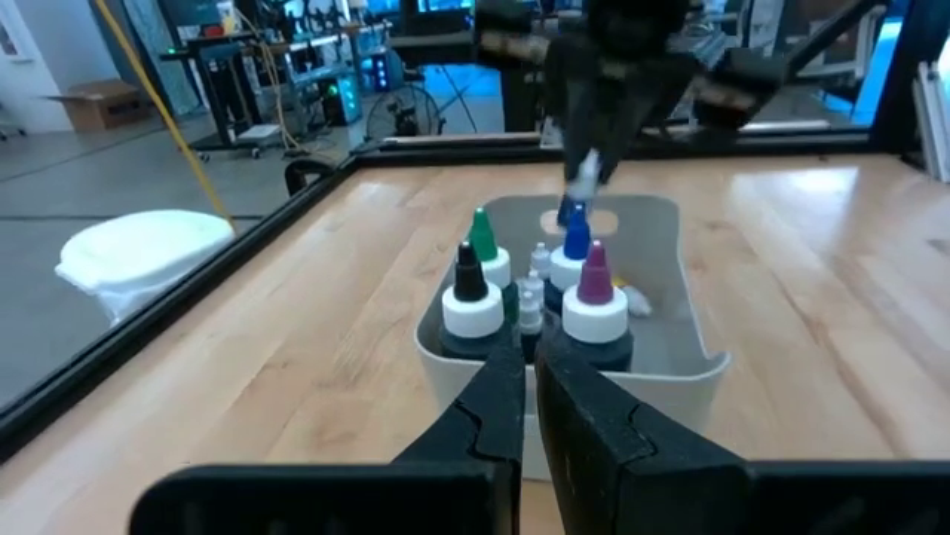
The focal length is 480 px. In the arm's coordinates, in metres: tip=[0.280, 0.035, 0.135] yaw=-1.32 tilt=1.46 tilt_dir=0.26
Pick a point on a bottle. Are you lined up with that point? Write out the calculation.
Bottle: pixel (584, 182)
Spot straight below the gripper: below the image
Gap right in the image ≈ 0.048 m
Gap up in the image ≈ 0.177 m
Image right, in the arm's axes = (cos(yaw), sin(yaw)) = (cos(-1.32), sin(-1.32)) = (0.248, -0.969)
Image up, in the arm's axes = (-sin(yaw), cos(yaw)) = (0.969, 0.248)
Move = gap right * image right + gap up * image up = 0.048 * (0.248, -0.969) + 0.177 * (0.969, 0.248) = (0.183, -0.003) m
Target = tip + move = (0.280, 0.035) + (0.183, -0.003) = (0.463, 0.032) m
Distance to move = sqrt(0.183^2 + (-0.003)^2) = 0.183 m
Lined up (within 0.02 m)? 0.183 >= 0.02, so no
